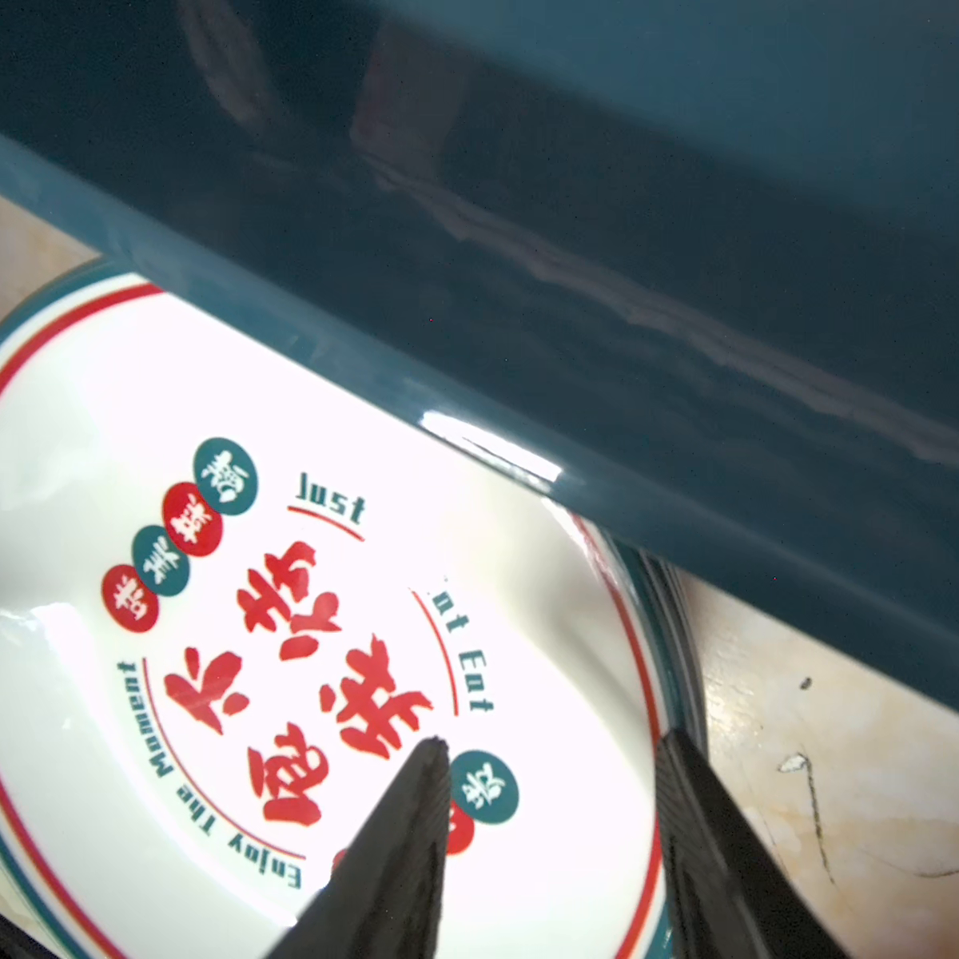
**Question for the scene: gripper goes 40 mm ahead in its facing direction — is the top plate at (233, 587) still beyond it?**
yes

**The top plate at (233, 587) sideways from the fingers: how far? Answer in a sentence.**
With respect to the gripper tips, the lateral displacement of the top plate at (233, 587) is 8.2 cm to the left.

